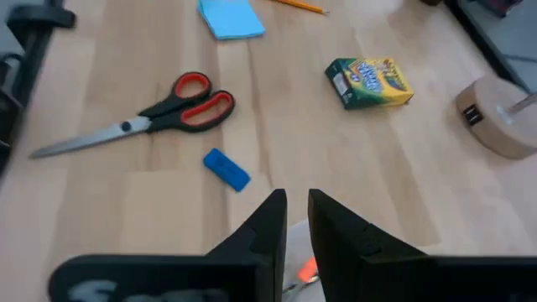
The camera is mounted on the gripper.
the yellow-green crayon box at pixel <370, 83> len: 11 cm.
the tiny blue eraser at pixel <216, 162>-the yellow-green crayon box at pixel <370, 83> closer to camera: The tiny blue eraser.
